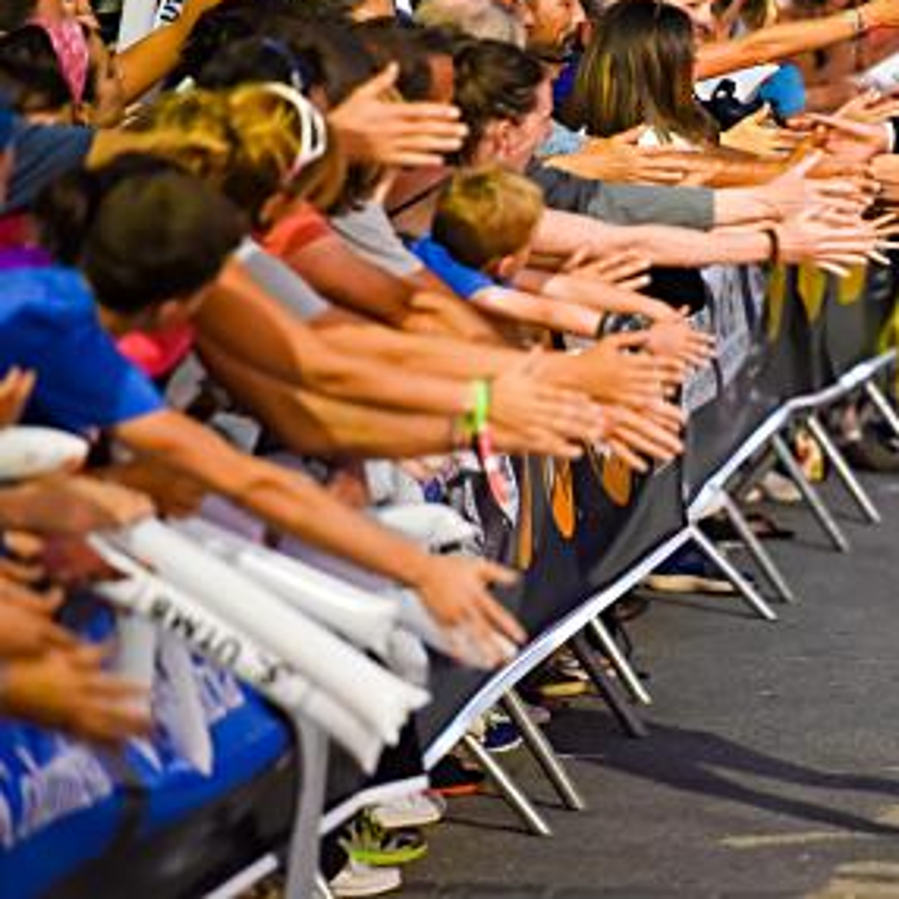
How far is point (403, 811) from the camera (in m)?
18.375
